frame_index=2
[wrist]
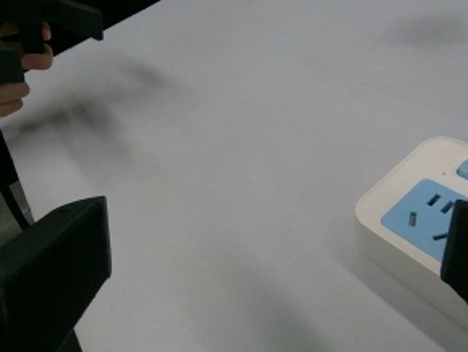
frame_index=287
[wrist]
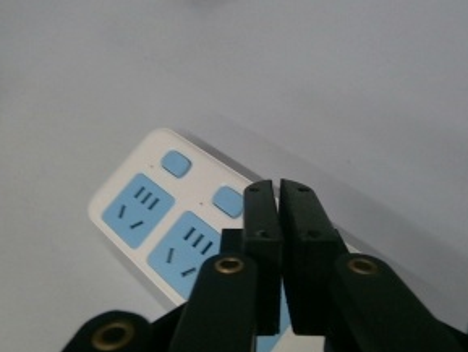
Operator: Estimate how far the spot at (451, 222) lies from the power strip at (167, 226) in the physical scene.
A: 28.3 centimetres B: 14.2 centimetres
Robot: B: 14.2 centimetres
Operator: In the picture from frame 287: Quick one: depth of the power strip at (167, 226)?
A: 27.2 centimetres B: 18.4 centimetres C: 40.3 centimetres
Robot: B: 18.4 centimetres
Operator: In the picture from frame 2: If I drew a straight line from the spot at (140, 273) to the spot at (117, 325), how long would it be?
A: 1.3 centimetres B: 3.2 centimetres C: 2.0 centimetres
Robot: B: 3.2 centimetres
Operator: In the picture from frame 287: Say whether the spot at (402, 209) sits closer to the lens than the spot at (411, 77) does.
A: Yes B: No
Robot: A: Yes
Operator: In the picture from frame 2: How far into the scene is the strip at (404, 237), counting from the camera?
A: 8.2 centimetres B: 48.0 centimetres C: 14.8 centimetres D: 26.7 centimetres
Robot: C: 14.8 centimetres
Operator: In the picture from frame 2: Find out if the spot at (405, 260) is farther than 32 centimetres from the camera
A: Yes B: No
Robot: B: No
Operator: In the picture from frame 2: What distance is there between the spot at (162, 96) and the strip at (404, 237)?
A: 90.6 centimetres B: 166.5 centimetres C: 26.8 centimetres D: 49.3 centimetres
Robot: C: 26.8 centimetres
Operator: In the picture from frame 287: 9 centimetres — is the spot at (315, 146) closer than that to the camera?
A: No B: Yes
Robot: A: No
